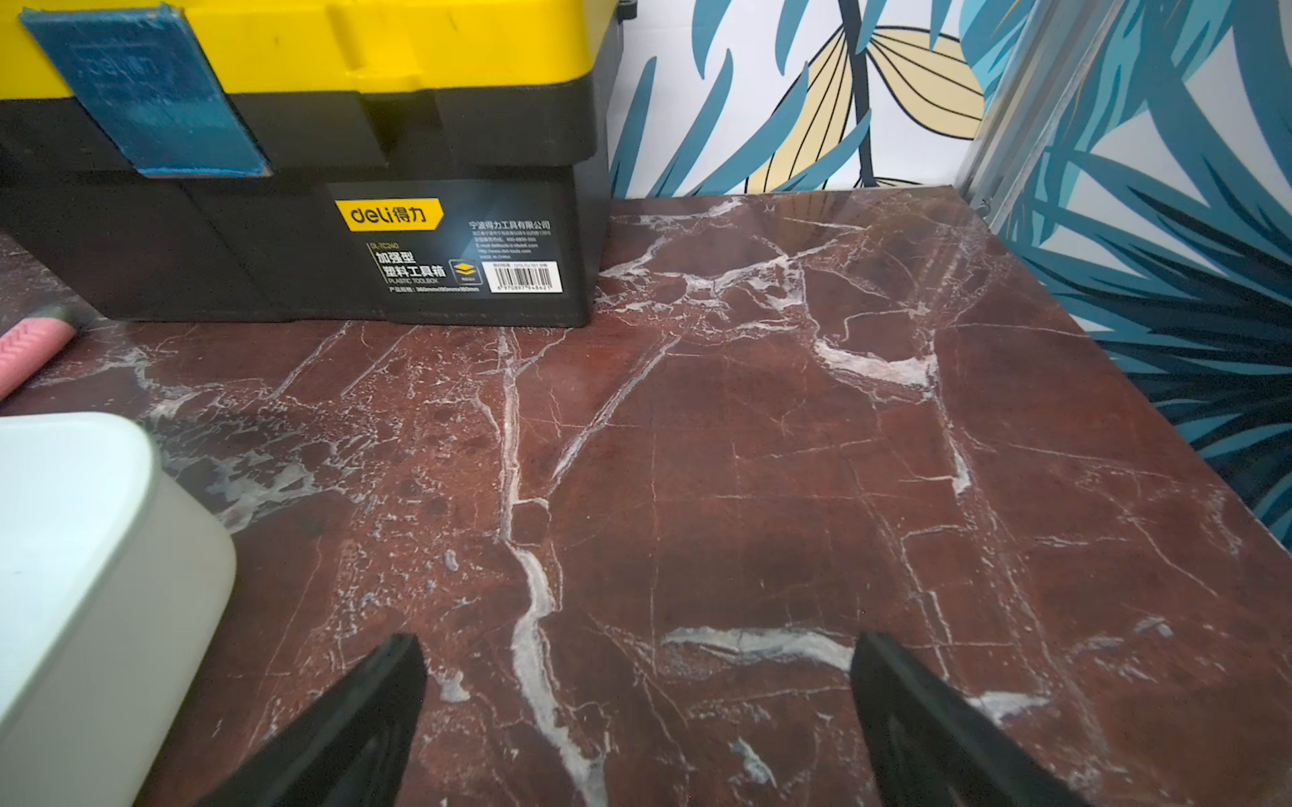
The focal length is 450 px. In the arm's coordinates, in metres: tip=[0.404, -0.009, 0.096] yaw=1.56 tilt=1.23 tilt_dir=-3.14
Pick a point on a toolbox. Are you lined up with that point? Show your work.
Toolbox: at (293, 158)
Going straight down, the gripper lands at: (644, 737)
Offset right in the picture ≈ -0.152 m
Offset up in the picture ≈ 0.179 m
Picture right, in the arm's axes = (cos(yaw), sin(yaw)) = (cos(1.56), sin(1.56)) = (0.011, 1.000)
Picture up, in the arm's axes = (-sin(yaw), cos(yaw)) = (-1.000, 0.011)
Move = offset right × picture right + offset up × picture up = -0.152 × (0.011, 1.000) + 0.179 × (-1.000, 0.011) = (-0.181, -0.150) m
New position = tip + move = (0.404, -0.009) + (-0.181, -0.150) = (0.223, -0.159) m
Distance to move = √((-0.181)² + (-0.150)²) = 0.235 m
Lined up (within 0.02 m)? 0.235 ≥ 0.02, so no
